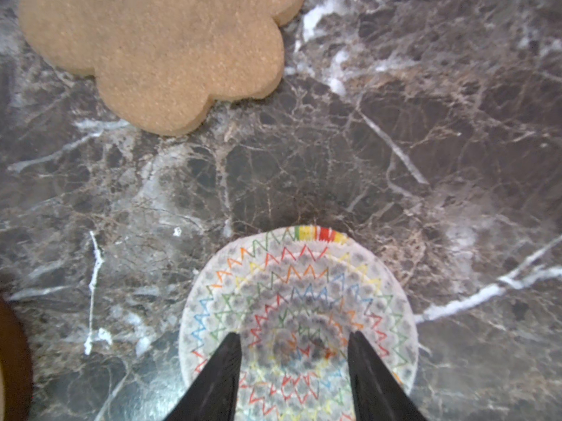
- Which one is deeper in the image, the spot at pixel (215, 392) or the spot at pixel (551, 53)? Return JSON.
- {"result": "spot at pixel (551, 53)"}
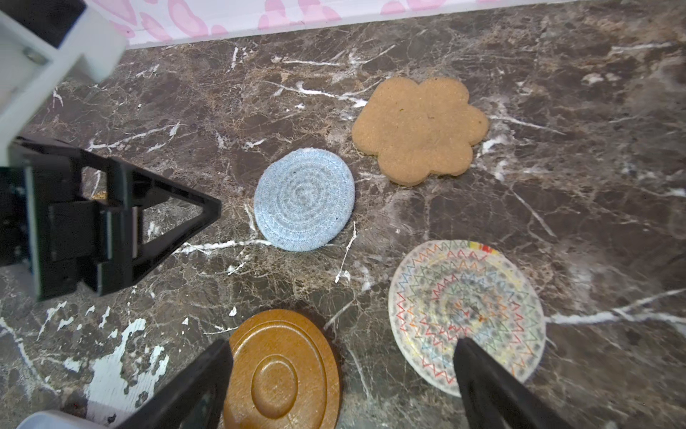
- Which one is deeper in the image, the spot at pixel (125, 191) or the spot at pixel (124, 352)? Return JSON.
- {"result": "spot at pixel (124, 352)"}
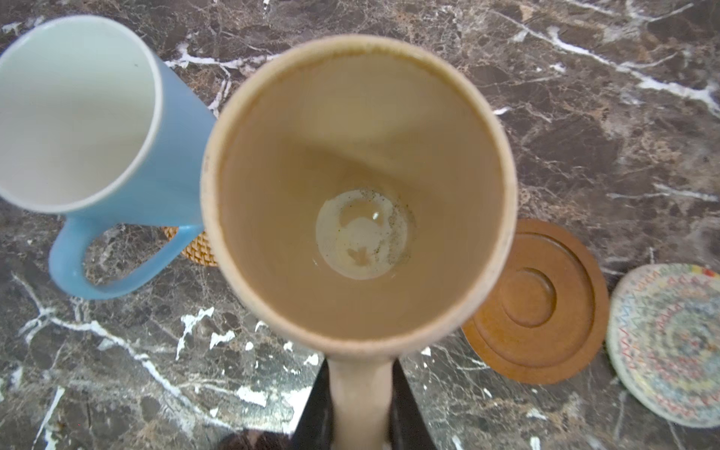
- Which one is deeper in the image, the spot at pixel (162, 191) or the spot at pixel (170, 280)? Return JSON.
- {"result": "spot at pixel (170, 280)"}
